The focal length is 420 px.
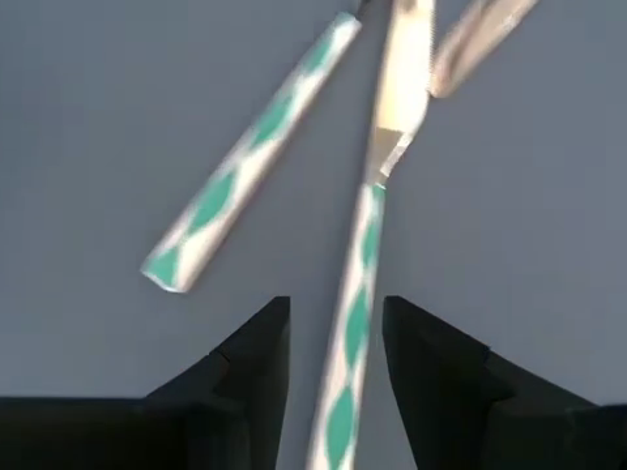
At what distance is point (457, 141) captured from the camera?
0.162 meters

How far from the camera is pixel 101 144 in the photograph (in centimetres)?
15.3

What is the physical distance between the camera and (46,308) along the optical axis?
0.488 ft

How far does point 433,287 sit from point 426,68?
0.083 metres

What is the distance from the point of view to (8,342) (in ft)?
0.482

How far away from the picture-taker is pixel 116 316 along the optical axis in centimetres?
15.0

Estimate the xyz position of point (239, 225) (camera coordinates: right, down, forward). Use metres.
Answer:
(-0.027, -0.004, 0.155)

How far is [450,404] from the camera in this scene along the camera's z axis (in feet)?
0.231

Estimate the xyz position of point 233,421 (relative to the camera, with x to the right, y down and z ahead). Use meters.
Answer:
(-0.010, 0.022, 0.049)

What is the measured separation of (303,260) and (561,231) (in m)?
0.098

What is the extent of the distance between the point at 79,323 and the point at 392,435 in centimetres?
12.1

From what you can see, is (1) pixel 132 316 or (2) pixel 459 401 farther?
(1) pixel 132 316

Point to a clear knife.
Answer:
(361, 280)

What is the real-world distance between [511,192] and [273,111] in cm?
9.4

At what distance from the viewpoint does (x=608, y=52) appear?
6.65 inches

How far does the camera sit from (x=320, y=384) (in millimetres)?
154

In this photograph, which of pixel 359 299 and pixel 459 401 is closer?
pixel 459 401
